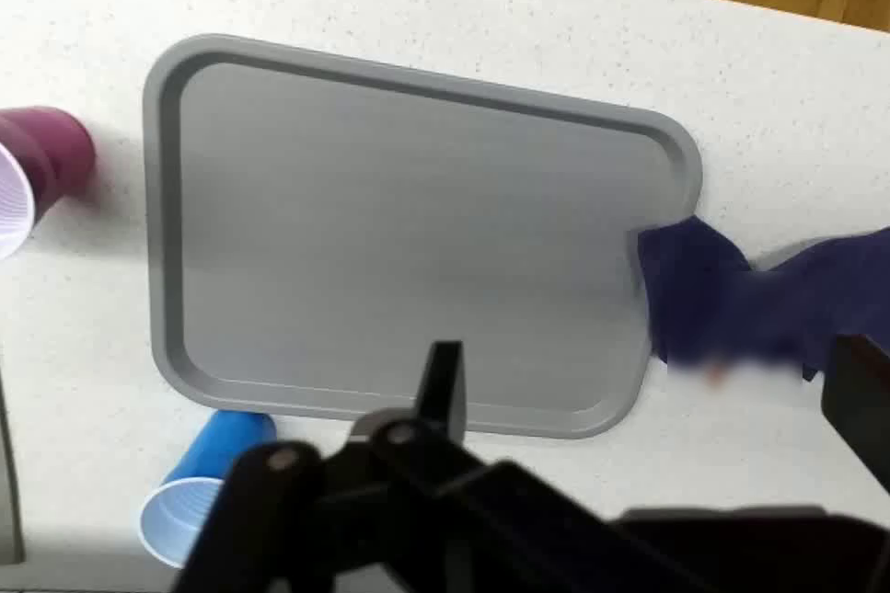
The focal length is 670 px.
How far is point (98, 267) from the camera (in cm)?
53.1
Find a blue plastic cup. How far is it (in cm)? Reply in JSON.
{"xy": [175, 509], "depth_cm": 53.1}
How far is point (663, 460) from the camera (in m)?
0.67
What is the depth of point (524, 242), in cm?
55.5
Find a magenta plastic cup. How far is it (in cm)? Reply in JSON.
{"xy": [11, 155], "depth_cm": 38.1}
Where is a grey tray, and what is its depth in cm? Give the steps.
Location: (396, 208)
Edge pixels: (148, 208), (643, 297)
Size in pixels = √((643 - 148)² + (297 - 208)²) = 503 px
Physical size ≈ 40.0 cm
Depth = focal length · physical size / size in pixels = 670 · 40.0 / 503 = 53.3 cm
